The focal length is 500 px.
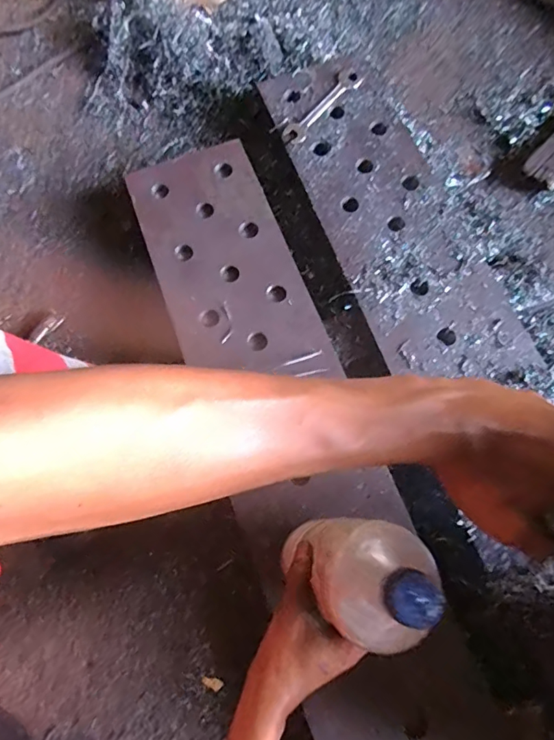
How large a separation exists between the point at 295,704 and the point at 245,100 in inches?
33.47

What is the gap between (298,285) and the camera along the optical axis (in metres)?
0.70

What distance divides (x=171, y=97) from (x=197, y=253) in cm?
35.7

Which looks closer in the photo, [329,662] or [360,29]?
[329,662]

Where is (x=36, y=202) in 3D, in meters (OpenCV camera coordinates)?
(-0.404, -0.282, 0.842)

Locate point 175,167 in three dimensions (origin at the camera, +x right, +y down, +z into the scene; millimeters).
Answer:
(-153, -304, 750)

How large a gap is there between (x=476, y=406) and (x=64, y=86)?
3.145 feet

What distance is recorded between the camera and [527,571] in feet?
1.90

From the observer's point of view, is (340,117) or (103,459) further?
(340,117)

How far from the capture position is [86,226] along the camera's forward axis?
825 millimetres

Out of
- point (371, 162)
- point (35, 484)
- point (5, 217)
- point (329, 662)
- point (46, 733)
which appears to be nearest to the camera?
point (35, 484)

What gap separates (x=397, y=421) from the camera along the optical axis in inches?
10.47

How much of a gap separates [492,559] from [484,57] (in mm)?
873

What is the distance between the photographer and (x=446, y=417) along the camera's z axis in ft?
0.91

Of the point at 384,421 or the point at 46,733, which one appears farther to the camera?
the point at 46,733

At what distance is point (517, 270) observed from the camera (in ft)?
2.46

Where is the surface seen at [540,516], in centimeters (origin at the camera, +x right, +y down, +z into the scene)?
(15.1, 8.4, 28.7)

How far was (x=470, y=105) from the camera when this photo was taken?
893mm

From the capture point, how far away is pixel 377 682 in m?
0.56

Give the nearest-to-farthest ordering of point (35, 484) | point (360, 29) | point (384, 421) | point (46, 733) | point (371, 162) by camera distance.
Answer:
point (35, 484) < point (384, 421) < point (46, 733) < point (371, 162) < point (360, 29)

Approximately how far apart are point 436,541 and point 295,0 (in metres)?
0.98

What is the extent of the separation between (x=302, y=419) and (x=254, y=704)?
300 millimetres

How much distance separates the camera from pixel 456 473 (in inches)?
10.99
